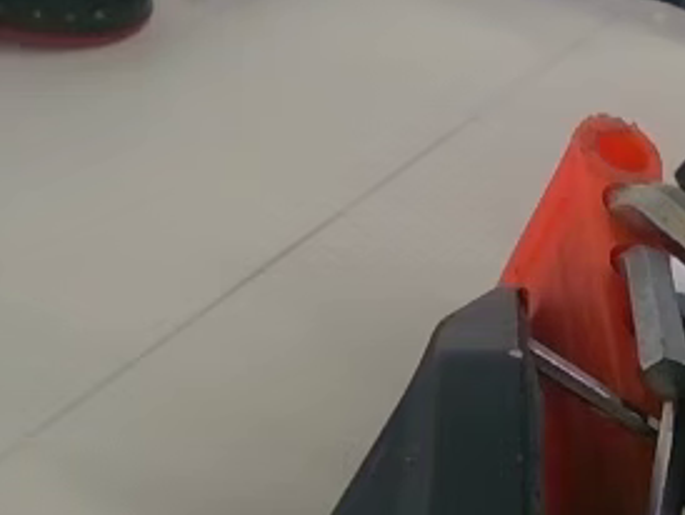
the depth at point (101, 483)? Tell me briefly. The camera is separated from point (101, 483) by 32.3 centimetres.
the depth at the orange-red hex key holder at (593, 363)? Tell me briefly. The camera is separated from the orange-red hex key holder at (593, 363) by 8.7 centimetres.
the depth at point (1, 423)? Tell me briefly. The camera is separated from point (1, 423) by 34.1 centimetres.
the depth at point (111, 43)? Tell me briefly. The camera is separated from point (111, 43) by 58.7 centimetres.
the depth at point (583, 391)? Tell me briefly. The camera is separated from point (583, 391) by 8.5 centimetres.
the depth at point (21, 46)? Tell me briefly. The camera is separated from point (21, 46) by 57.4 centimetres.
